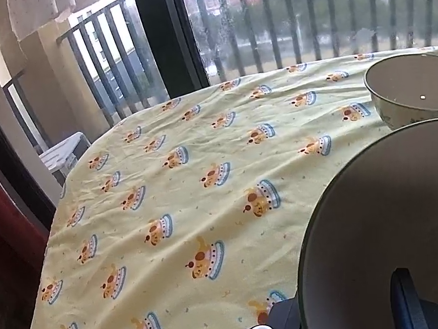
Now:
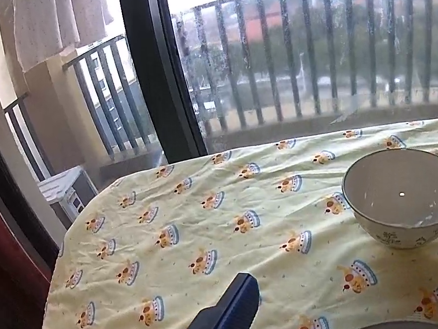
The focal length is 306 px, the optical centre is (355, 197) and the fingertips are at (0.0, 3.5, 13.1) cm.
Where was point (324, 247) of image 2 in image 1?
[345, 149]
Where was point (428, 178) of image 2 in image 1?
out of view
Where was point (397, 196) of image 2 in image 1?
[418, 99]
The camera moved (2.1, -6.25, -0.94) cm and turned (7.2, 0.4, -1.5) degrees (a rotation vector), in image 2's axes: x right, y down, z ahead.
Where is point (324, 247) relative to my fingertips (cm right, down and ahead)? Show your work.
In image 1: (345, 149)
Lens distortion: small
With the camera's turn undone = (345, 149) rotated by (-7.2, -0.4, 1.5) degrees = (344, 188)
Parallax in y = 188 - 247 = -59 px
Pixels from centre = 188 - 197 = -9 px
Depth = (focal length × move down - pixels from centre × move ahead) / parallax = (306 × (-6.25) - (-9) × (-0.94)) / (-59) = (-1912.5 - 8.46) / (-59) = -1920.96 / (-59) = 32.6 cm
Right of the camera = (x - centre x) × depth / focal length = (324 - 355) × 32.6 / 306 = -3.3 cm
Down from the camera = (y - centre y) × depth / focal length = (247 - 197) × 32.6 / 306 = 5.3 cm
Offset = (right, down, depth) - fingertips = (-3.3, 5.3, 32.6) - (0.0, 3.5, 13.1) = (-3.3, 1.8, 19.5) cm
Between the fingers? no
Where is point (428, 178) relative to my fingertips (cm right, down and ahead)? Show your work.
In image 1: out of view, so can't triangulate
Estimated depth ≈ 32.1 cm
Right of the camera ≈ 7.9 cm
Down from the camera ≈ -2.0 cm
Offset = (right, down, depth) - fingertips = (7.9, -2.0, 32.1) - (0.0, 3.5, 13.1) = (7.9, -5.5, 19.0) cm
Between the fingers? no
